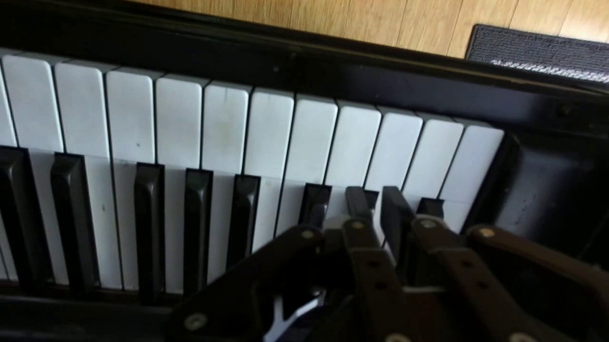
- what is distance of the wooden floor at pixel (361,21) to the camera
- approx. 90.1 cm
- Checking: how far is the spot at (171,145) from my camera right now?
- approx. 18.9 cm
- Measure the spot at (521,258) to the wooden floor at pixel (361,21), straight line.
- approx. 90.0 cm
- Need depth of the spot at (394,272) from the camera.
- approx. 9.4 cm
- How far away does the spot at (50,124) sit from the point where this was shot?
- approx. 18.0 cm
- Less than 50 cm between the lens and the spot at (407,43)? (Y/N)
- N
